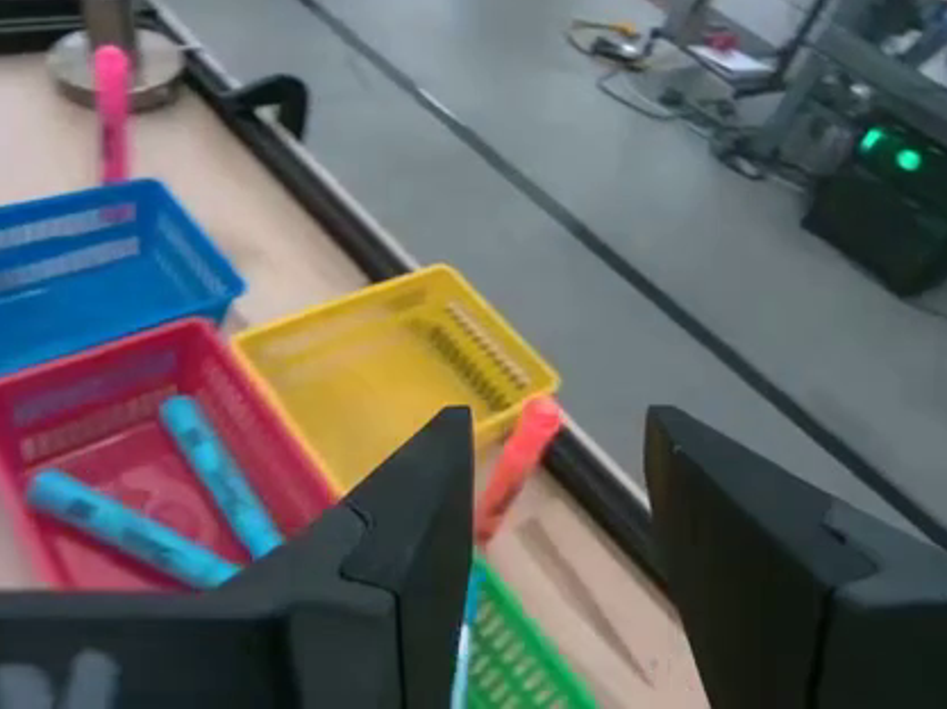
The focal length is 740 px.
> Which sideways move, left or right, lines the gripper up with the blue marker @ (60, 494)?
left
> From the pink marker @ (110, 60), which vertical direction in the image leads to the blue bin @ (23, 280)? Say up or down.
down
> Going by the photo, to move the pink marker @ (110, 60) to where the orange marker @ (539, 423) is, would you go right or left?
right
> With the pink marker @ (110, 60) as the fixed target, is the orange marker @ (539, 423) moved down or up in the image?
up
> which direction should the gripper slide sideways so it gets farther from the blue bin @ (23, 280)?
right
